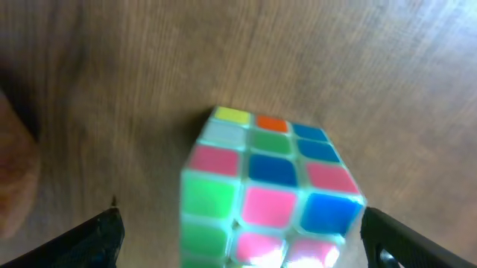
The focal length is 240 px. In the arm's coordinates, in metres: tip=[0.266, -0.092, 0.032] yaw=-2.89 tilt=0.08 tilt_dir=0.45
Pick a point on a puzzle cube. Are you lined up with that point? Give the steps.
Puzzle cube: pixel (269, 179)
Where the gripper would land: (235, 221)
Gap right in the picture ≈ 0.011 m
Gap up in the picture ≈ 0.028 m
Picture right, in the arm's axes = (cos(yaw), sin(yaw)) = (cos(-2.89), sin(-2.89)) = (-0.969, -0.249)
Picture up, in the arm's axes = (-sin(yaw), cos(yaw)) = (0.249, -0.969)
Move = gap right × picture right + gap up × picture up = 0.011 × (-0.969, -0.249) + 0.028 × (0.249, -0.969) = (-0.004, -0.030) m
Target = tip + move = (0.266, -0.092) + (-0.004, -0.030) = (0.262, -0.122) m
Length of the move = √((-0.004)² + (-0.030)²) = 0.030 m
Lined up (within 0.02 m)? 0.030 ≥ 0.02, so no
